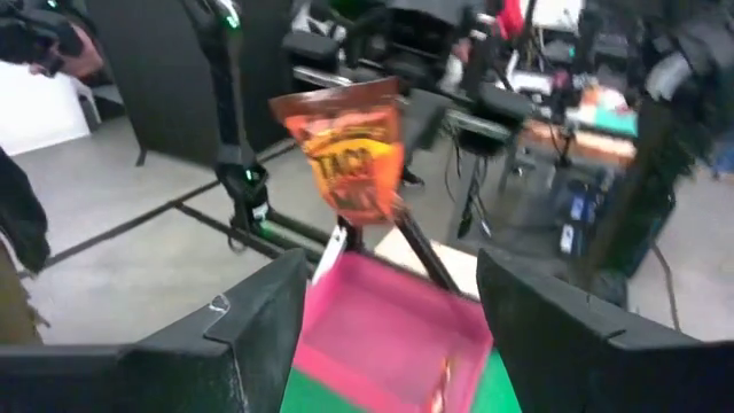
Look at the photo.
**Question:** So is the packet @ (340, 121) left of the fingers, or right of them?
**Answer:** Left.

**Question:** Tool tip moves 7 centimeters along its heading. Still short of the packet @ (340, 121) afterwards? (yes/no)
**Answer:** Yes.

